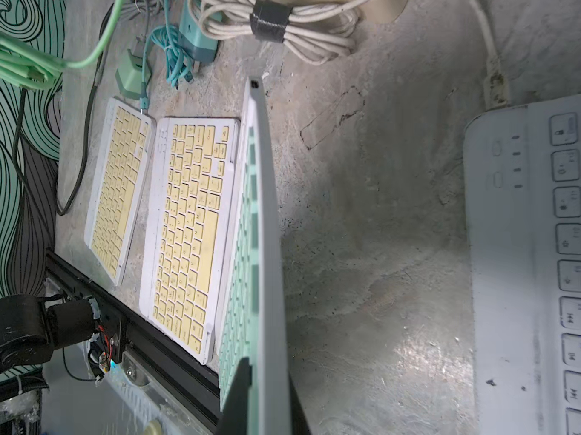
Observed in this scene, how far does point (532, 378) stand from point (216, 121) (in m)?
0.294

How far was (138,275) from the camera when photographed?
15.18 inches

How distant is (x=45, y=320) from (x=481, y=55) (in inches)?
21.90

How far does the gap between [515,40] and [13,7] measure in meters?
0.826

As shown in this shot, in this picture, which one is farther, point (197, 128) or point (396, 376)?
point (197, 128)

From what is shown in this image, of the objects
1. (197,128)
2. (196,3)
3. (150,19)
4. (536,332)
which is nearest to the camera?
(536,332)

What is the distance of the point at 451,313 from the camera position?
18.7 centimetres

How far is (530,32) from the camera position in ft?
0.554

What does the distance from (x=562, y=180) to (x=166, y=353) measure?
39.2 cm

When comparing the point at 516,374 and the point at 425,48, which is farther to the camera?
the point at 425,48

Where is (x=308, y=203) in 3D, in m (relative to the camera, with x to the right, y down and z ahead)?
(0.013, -0.011, 0.237)

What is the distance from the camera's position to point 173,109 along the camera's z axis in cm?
33.9

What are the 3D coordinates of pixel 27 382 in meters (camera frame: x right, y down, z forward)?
(-0.594, 0.347, 0.589)

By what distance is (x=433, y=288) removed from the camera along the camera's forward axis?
0.192 meters

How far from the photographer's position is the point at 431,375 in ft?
0.634

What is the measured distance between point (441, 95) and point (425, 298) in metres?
0.120

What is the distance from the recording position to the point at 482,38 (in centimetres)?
18.0

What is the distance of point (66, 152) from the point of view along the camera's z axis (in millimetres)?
537

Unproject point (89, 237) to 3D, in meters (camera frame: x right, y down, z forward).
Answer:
(-0.350, 0.033, 0.463)

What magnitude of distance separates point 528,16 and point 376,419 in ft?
0.810

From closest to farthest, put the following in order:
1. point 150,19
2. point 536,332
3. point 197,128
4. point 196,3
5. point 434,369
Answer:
point 536,332, point 434,369, point 196,3, point 197,128, point 150,19

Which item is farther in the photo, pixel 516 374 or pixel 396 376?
pixel 396 376

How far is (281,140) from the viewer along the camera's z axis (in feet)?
0.825
